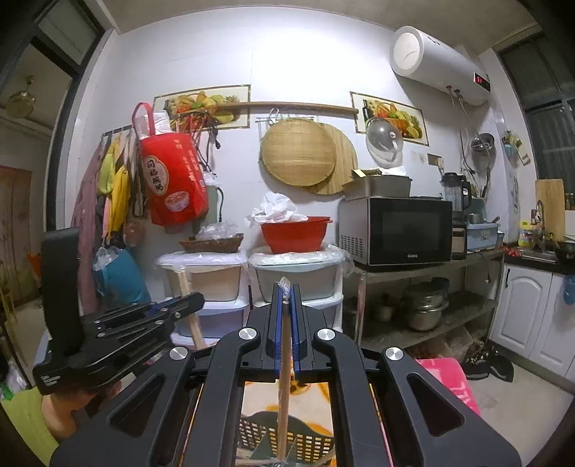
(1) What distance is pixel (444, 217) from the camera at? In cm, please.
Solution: Estimated at 72 cm.
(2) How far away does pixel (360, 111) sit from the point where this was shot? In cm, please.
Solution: It's 111 cm away.
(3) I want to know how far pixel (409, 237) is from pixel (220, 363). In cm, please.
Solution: Best guess: 85 cm.
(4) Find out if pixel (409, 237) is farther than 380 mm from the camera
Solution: yes
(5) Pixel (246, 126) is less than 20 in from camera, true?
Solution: no
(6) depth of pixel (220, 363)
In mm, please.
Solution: Estimated at 65 mm.
